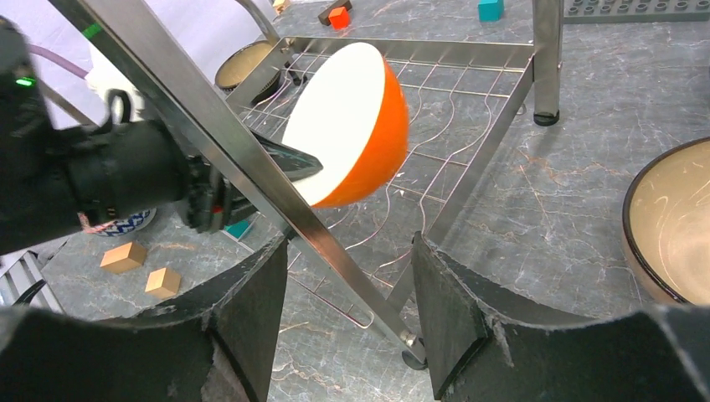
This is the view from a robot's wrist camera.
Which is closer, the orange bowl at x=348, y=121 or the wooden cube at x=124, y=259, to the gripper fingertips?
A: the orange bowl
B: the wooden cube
A: the orange bowl
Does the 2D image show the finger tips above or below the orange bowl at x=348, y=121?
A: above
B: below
B: below
